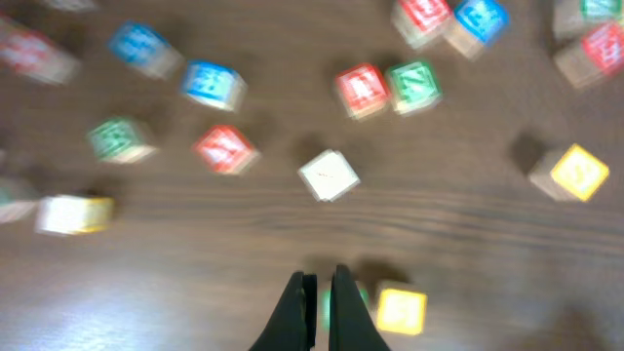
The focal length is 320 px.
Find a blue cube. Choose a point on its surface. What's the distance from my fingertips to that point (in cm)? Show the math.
Where the fingertips would meet: at (308, 288), depth ≈ 9.5 cm
Blue cube: at (213, 86), depth ≈ 27.1 cm
Ahead = object depth − fingertip depth = 27.1 − 9.5 = 17.6 cm
Right of the fingertips ≈ -8.4 cm
Down from the fingertips ≈ -11.1 cm
Straight-line distance = √(ahead² + right² + down²) = √(17.6² + (-8.4)² + (-11.1)²) = 22.4 cm
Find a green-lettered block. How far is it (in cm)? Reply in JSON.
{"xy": [414, 86], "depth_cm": 25.8}
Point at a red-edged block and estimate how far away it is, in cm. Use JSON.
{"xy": [363, 89], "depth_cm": 26.0}
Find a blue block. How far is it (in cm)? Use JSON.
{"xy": [482, 16], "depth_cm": 25.7}
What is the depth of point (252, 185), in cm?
29.2
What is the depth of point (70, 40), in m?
0.322
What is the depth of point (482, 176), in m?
0.276
